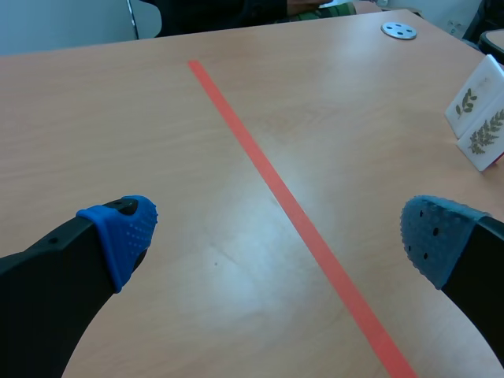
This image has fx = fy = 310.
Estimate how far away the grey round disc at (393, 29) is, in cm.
57.7
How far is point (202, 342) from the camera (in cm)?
24.0
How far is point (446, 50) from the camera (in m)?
0.566
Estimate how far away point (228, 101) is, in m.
0.418
